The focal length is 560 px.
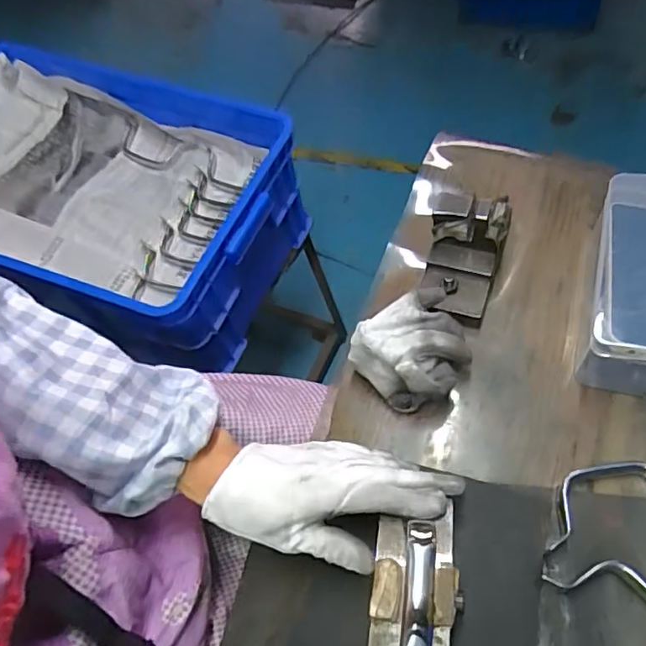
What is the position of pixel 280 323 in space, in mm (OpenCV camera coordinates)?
(-94, 3, 1419)

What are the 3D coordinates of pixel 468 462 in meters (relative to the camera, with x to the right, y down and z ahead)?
(0.118, 0.113, 0.436)

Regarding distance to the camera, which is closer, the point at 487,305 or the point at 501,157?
the point at 487,305

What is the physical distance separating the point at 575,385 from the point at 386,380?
165 millimetres

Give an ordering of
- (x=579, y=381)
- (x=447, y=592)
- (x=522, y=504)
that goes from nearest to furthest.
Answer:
(x=447, y=592), (x=522, y=504), (x=579, y=381)

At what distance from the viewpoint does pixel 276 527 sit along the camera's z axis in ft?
1.223

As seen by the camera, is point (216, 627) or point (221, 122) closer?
point (216, 627)

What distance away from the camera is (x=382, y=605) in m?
0.296

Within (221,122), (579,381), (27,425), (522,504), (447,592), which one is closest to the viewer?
(447,592)

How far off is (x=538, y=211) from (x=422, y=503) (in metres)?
0.347

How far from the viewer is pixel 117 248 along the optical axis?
2.886 ft

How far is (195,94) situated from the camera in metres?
0.851

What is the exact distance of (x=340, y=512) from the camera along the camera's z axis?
1.215 feet

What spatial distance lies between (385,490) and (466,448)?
0.104 metres

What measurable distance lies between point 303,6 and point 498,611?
2.236m

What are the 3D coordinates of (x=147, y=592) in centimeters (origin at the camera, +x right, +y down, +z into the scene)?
(-12.3, 19.4, 41.9)

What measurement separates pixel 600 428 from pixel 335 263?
3.823ft

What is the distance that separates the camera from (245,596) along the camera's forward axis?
16.83 inches

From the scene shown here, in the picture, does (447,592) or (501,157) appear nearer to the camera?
(447,592)

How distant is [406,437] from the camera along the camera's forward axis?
0.458 metres

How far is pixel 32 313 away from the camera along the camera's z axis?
0.414m

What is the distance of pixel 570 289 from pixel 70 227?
0.708 m

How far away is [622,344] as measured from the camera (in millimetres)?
384
